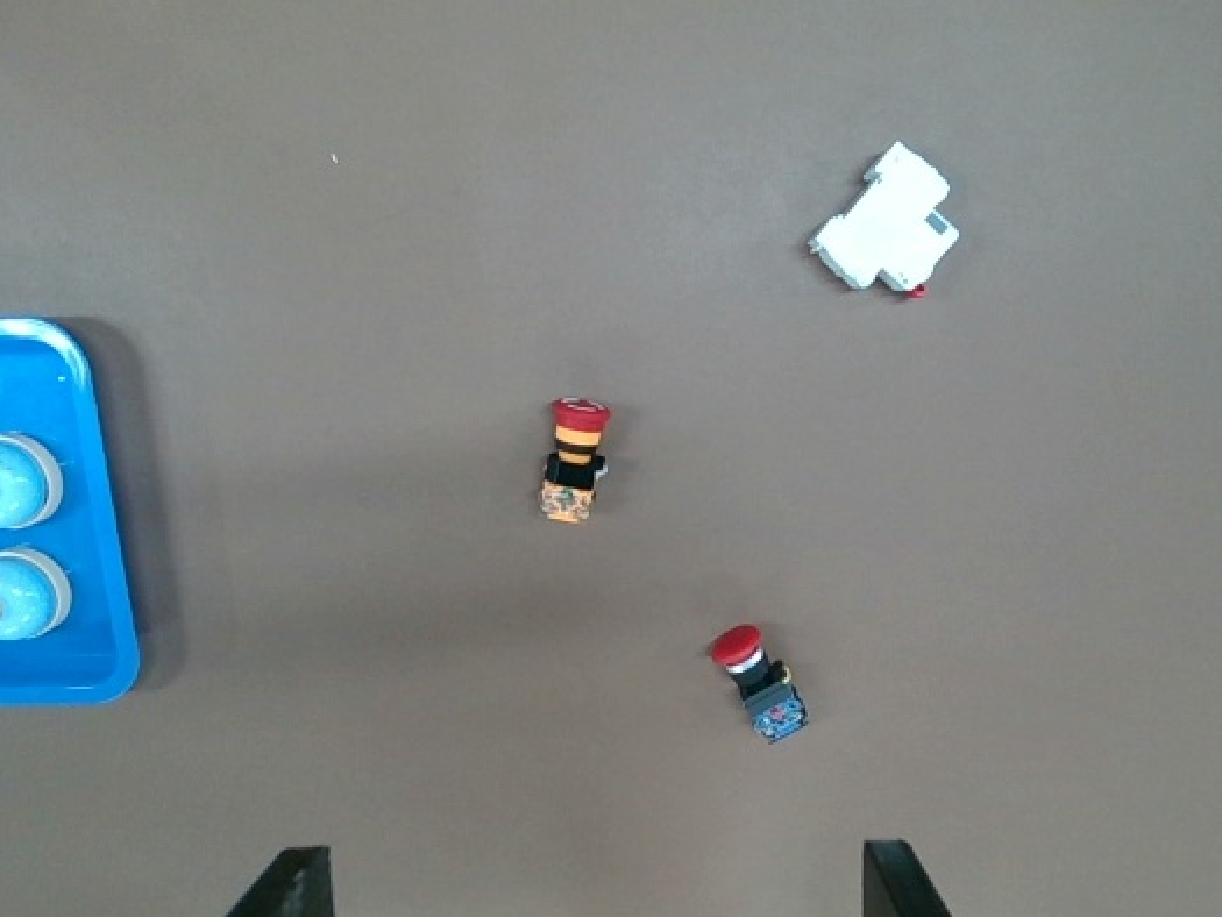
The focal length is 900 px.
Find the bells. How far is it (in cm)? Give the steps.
Pixel: (3, 480)
Edges: (3, 434), (3, 529)
Size in pixels = 529 - 434 = 95 px
Real size ≈ 6.3 cm
Depth = focal length * real size / size in pixels = 900 * 6.3 / 95 = 59.7 cm
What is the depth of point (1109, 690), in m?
0.646
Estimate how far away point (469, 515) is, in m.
0.620
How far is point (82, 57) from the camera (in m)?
0.553
